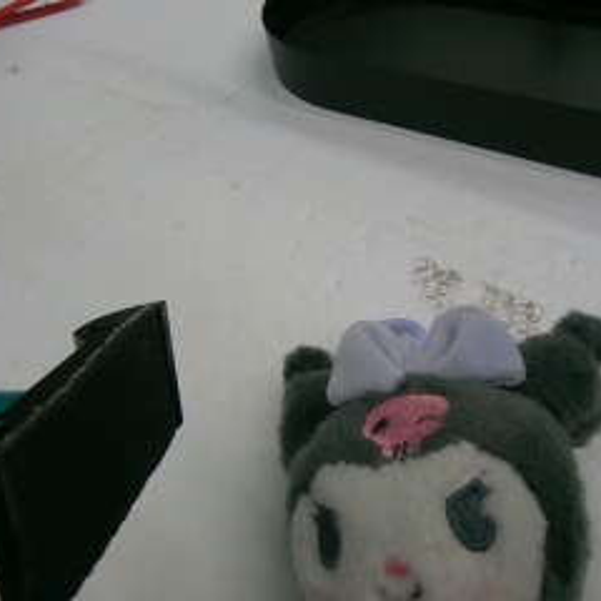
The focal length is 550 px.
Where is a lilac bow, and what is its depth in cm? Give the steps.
Position in the image: (389, 349)
Endpoints: (335, 363), (511, 342)
Apparent size = √((511 - 335)² + (363 - 342)²) = 177 px
Physical size ≈ 4.3 cm
Distance = focal length · physical size / apparent size = 550 · 4.3 / 177 = 13.4 cm
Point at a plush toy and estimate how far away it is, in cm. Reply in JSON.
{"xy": [436, 419], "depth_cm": 10.9}
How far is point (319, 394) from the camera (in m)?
0.14
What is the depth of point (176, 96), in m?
0.31
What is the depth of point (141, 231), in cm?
23.4
